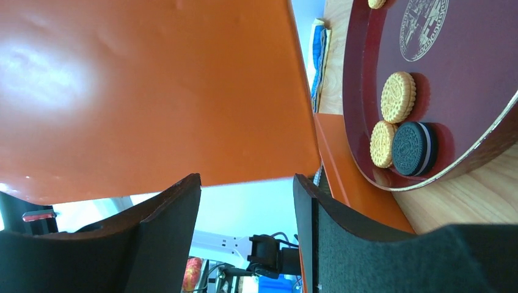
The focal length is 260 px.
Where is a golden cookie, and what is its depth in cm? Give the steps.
Pixel: (398, 94)
Opposite edges: (398, 72), (398, 122)
Apparent size = 122 - 72 = 50 px
Actual size ≈ 4.6 cm
Depth = focal length · actual size / apparent size = 260 · 4.6 / 50 = 23.9 cm
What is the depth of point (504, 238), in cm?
3.3
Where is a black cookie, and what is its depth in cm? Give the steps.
Pixel: (414, 144)
Opposite edges: (414, 122), (414, 175)
Apparent size = 175 - 122 = 53 px
Actual size ≈ 4.2 cm
Depth = focal length · actual size / apparent size = 260 · 4.2 / 53 = 20.6 cm
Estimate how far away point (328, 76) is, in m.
0.59
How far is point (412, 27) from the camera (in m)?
0.24
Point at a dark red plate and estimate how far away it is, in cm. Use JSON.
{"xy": [443, 39], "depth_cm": 19.7}
